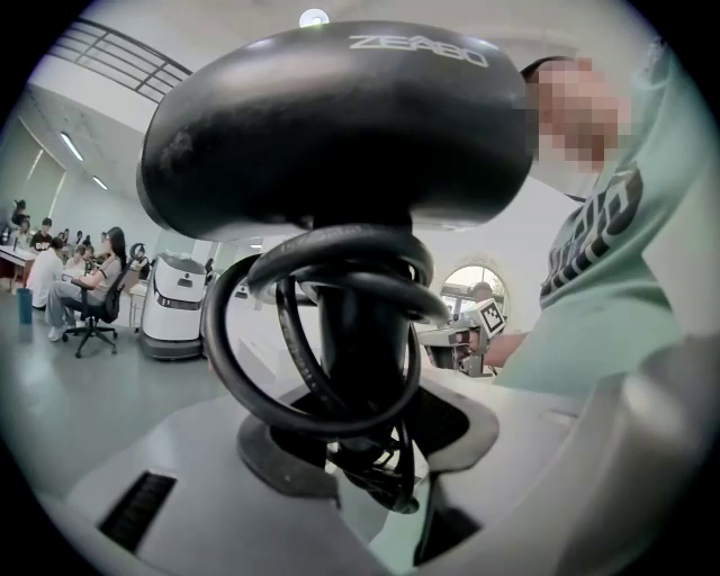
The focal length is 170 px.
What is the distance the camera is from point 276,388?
2.783ft

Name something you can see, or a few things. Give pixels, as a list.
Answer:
- barrel (25, 307)

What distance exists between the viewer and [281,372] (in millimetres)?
876

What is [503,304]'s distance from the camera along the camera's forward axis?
85.1 centimetres
